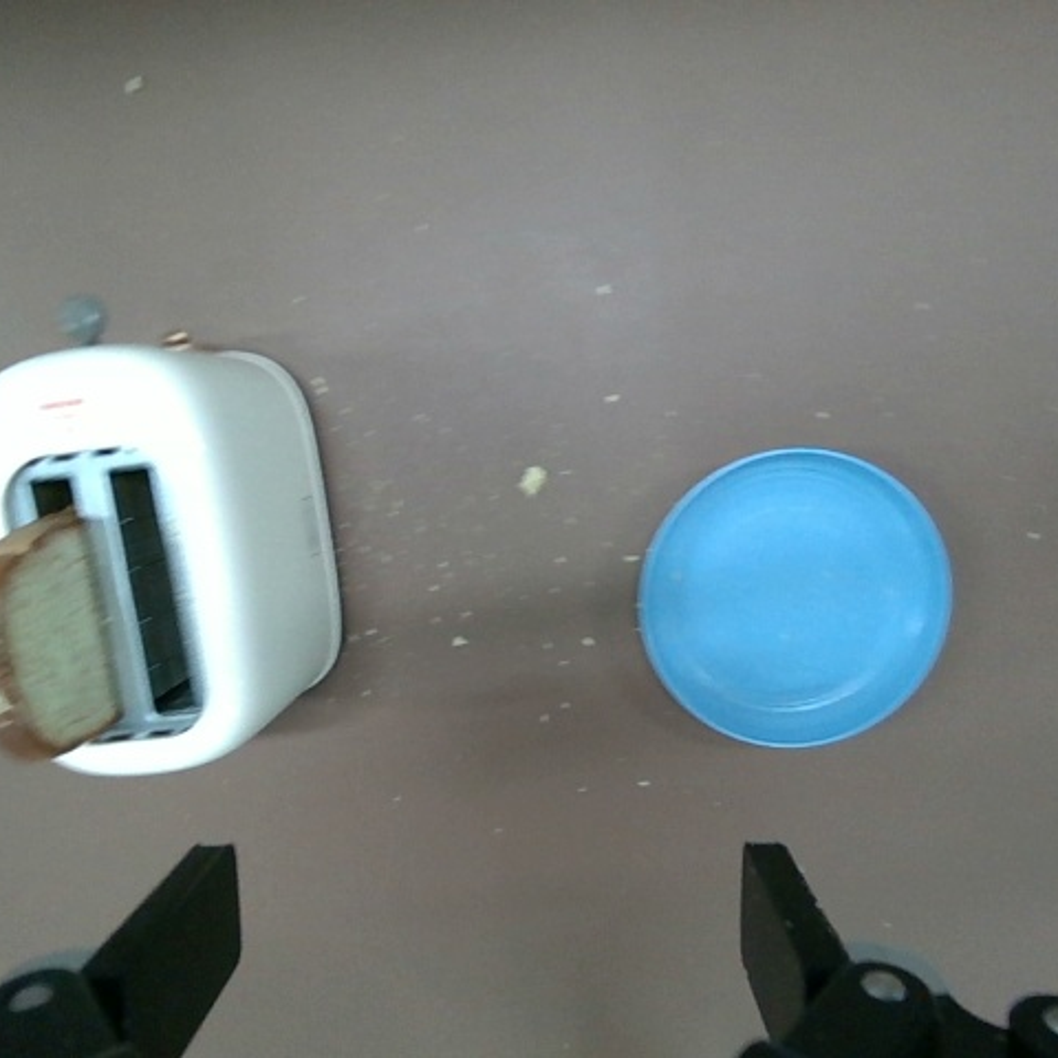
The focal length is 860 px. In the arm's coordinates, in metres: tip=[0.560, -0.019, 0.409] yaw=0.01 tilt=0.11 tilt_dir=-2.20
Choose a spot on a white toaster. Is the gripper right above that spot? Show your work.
White toaster: pixel (184, 452)
Going straight down, the gripper lands at: (571, 523)
Offset right in the picture ≈ -0.182 m
Offset up in the picture ≈ 0.062 m
Picture right, in the arm's axes = (cos(yaw), sin(yaw)) = (cos(0.01), sin(0.01)) = (1.000, 0.010)
Picture up, in the arm's axes = (-sin(yaw), cos(yaw)) = (-0.010, 1.000)
Move = offset right · picture right + offset up · picture up = -0.182 · (1.000, 0.010) + 0.062 · (-0.010, 1.000) = (-0.183, 0.060) m
Target = tip + move = (0.560, -0.019) + (-0.183, 0.060) = (0.377, 0.041) m
Distance to move = √((-0.183)² + 0.060²) = 0.193 m
Lined up (within 0.02 m)? 0.193 ≥ 0.02, so no
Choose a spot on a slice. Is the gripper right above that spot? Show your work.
Slice: pixel (27, 611)
Going straight down, the gripper lands at: (571, 523)
Offset right in the picture ≈ -0.235 m
Offset up in the picture ≈ -0.004 m
Picture right, in the arm's axes = (cos(yaw), sin(yaw)) = (cos(0.01), sin(0.01)) = (1.000, 0.010)
Picture up, in the arm's axes = (-sin(yaw), cos(yaw)) = (-0.010, 1.000)
Move = offset right · picture right + offset up · picture up = -0.235 · (1.000, 0.010) + (-0.004) · (-0.010, 1.000) = (-0.235, -0.006) m
Target = tip + move = (0.560, -0.019) + (-0.235, -0.006) = (0.325, -0.025) m
Distance to move = √((-0.235)² + (-0.006)²) = 0.235 m
Lined up (within 0.02 m)? 0.235 ≥ 0.02, so no
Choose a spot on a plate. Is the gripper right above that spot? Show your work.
Plate: pixel (796, 574)
Going straight down, the gripper lands at: (571, 523)
Offset right in the picture ≈ 0.150 m
Offset up in the picture ≈ -0.035 m
Picture right, in the arm's axes = (cos(yaw), sin(yaw)) = (cos(0.01), sin(0.01)) = (1.000, 0.010)
Picture up, in the arm's axes = (-sin(yaw), cos(yaw)) = (-0.010, 1.000)
Move = offset right · picture right + offset up · picture up = 0.150 · (1.000, 0.010) + (-0.035) · (-0.010, 1.000) = (0.150, -0.034) m
Target = tip + move = (0.560, -0.019) + (0.150, -0.034) = (0.710, -0.053) m
Distance to move = √(0.150² + (-0.034)²) = 0.154 m
Lined up (within 0.02 m)? 0.154 ≥ 0.02, so no
